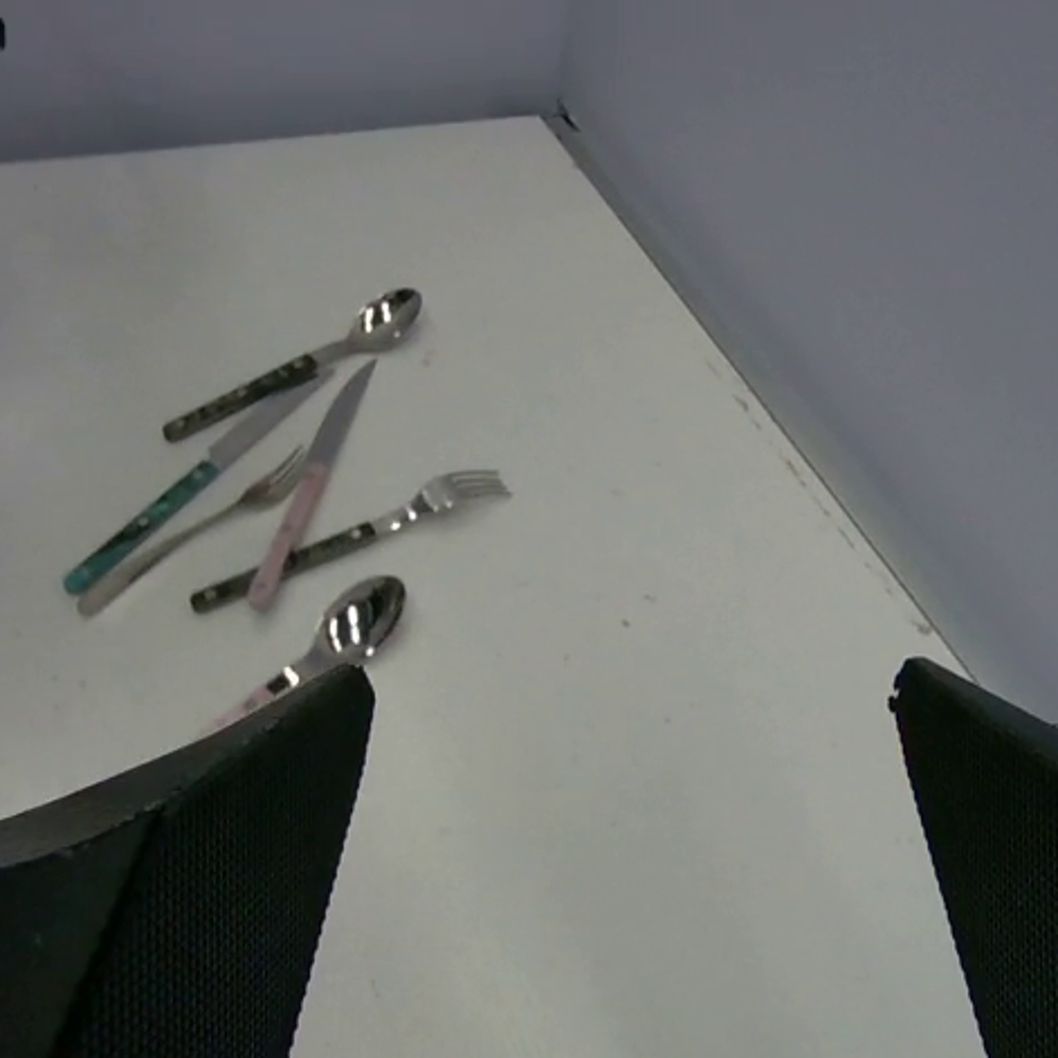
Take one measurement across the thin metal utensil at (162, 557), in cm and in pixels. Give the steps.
True size ≈ 15.9 cm
Edge pixels: (80, 612), (302, 464)
Size in the image = √((302 − 80)² + (612 − 464)²) = 267 px
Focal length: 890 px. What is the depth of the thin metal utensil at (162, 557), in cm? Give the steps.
Depth = focal length × true size / size in the image = 890 × 15.9 / 267 = 53.0 cm
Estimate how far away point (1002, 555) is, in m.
0.61
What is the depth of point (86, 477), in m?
0.55
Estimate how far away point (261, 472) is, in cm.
58.3
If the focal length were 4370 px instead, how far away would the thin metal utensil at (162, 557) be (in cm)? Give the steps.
Depth = focal length × true size / size in the image = 4370 × 15.9 / 267 = 260.2 cm
